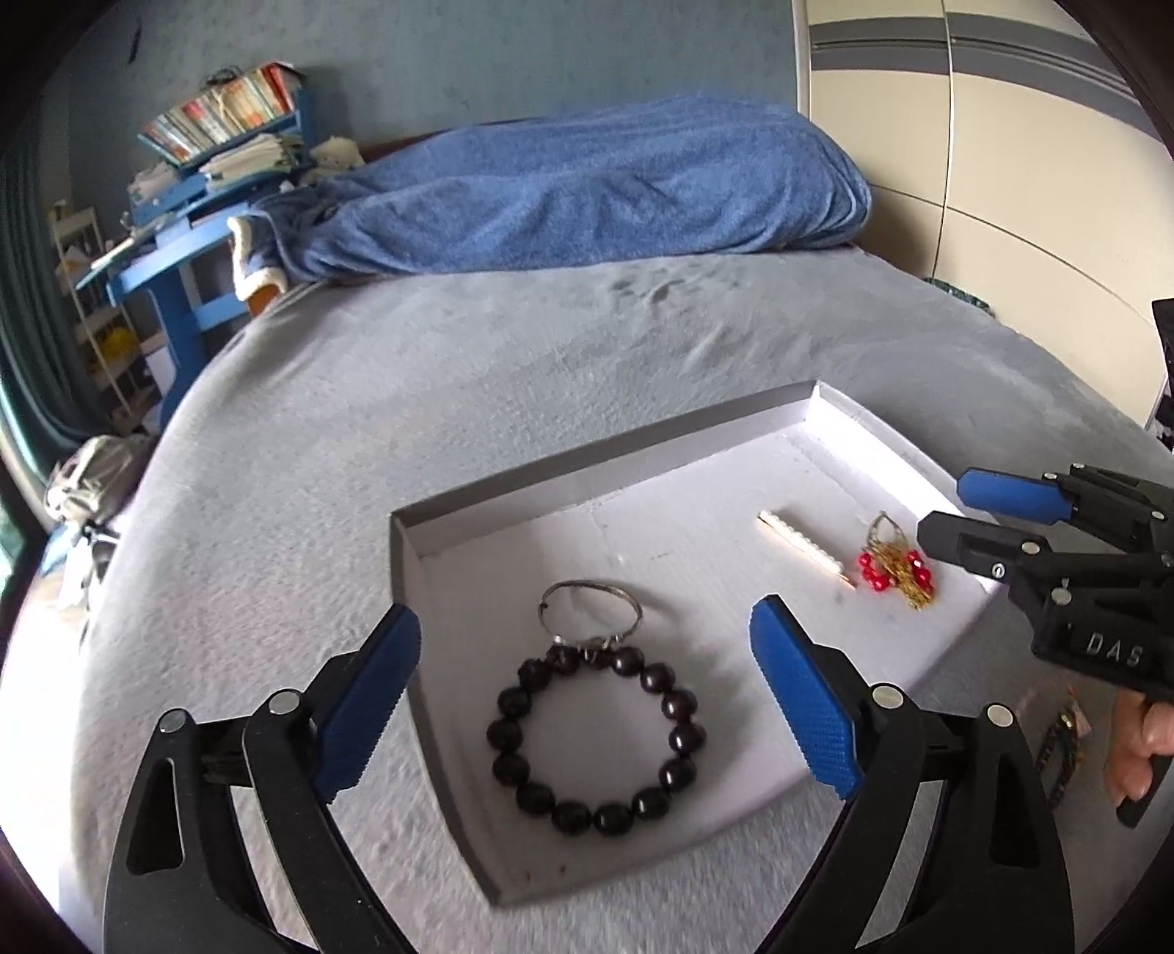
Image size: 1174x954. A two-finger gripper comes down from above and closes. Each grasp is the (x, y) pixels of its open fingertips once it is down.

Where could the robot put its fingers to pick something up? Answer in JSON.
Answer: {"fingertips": [[475, 724], [686, 673]]}

